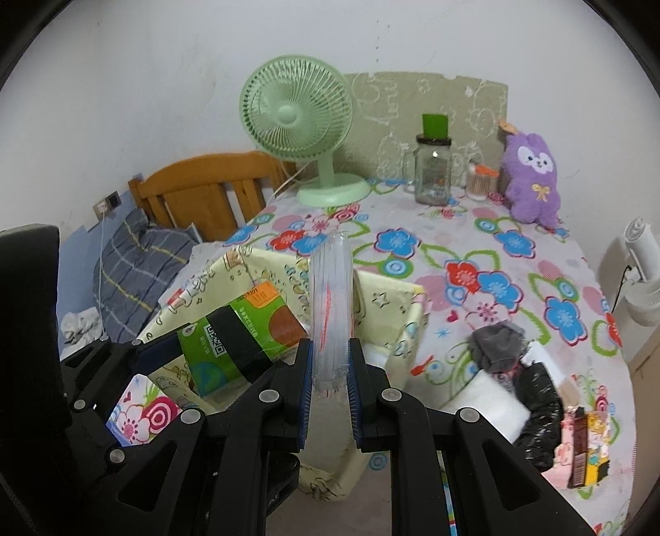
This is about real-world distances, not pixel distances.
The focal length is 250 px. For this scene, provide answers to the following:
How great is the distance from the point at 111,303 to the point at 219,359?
3.096 feet

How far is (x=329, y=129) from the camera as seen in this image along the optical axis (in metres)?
0.38

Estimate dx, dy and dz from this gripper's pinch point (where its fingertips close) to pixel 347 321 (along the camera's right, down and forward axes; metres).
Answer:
(0.008, -0.018, -0.009)

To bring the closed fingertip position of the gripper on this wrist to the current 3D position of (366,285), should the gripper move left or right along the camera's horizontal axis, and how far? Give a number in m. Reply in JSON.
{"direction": "right", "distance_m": 0.029}

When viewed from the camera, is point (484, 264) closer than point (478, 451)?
No

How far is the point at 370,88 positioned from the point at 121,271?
3.484 feet

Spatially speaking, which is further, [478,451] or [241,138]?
[241,138]

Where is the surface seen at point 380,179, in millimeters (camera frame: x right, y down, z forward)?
(138, -269, 614)

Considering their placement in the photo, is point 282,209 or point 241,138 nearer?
point 282,209

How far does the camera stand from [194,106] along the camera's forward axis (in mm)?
610

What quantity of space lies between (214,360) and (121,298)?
910 millimetres

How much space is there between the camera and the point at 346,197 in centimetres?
51.8

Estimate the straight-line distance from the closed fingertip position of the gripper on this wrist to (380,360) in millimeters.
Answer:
117

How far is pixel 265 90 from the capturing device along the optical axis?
33.8cm

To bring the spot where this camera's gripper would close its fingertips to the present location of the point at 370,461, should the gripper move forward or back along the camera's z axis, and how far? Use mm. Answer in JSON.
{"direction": "forward", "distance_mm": 41}

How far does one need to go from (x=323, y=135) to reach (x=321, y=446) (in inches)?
17.60

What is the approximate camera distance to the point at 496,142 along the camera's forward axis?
16.84 inches

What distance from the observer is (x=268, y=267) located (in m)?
0.24

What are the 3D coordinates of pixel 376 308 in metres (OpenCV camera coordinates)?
(0.039, 0.021, 0.203)

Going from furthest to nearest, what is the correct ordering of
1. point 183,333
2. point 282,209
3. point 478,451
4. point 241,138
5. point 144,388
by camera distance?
1. point 241,138
2. point 282,209
3. point 144,388
4. point 183,333
5. point 478,451

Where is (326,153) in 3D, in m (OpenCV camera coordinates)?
(-0.002, -0.243, 0.437)

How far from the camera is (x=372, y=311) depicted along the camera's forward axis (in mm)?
207

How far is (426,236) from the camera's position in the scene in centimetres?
39.3

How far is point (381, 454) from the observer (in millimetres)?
173

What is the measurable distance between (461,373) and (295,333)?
178 millimetres

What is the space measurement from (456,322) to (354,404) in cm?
22.8

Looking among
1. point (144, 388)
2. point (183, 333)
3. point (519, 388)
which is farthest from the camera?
point (144, 388)
